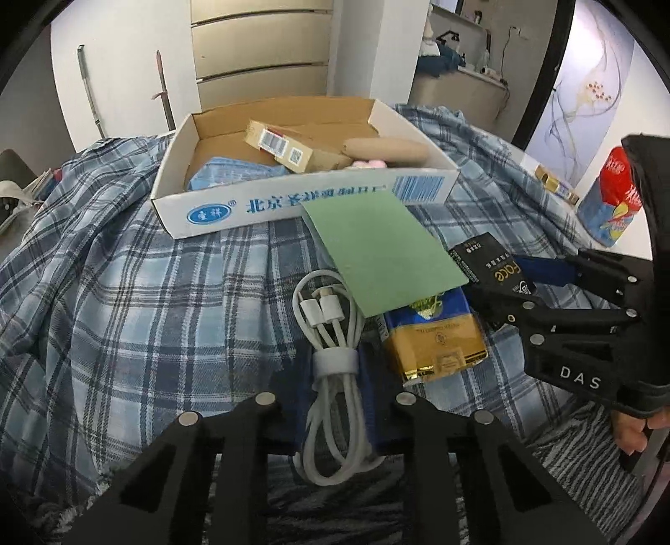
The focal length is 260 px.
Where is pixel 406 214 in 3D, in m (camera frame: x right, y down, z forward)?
(0.048, -0.046, 0.163)

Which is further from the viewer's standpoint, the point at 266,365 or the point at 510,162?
the point at 510,162

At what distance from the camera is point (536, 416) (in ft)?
0.370

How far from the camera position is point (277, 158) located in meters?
0.186

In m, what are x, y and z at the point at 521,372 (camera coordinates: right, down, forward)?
(0.124, 0.060, 0.131)

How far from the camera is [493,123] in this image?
4.280 ft

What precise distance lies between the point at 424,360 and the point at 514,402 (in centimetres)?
7.9

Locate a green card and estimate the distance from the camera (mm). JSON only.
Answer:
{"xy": [381, 247], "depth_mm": 141}

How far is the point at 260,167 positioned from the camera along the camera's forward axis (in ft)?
0.561

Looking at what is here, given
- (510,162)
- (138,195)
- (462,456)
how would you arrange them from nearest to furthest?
(462,456) < (138,195) < (510,162)

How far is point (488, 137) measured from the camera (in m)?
0.277

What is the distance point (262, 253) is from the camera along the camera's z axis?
0.529 feet

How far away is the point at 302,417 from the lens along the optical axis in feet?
0.251

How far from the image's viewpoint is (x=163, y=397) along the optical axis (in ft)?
0.351

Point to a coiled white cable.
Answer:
(333, 356)

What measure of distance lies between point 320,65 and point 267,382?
3.663 ft

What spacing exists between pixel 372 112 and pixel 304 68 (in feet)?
2.565

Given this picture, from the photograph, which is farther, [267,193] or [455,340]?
[267,193]

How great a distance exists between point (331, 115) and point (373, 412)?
1.082 feet
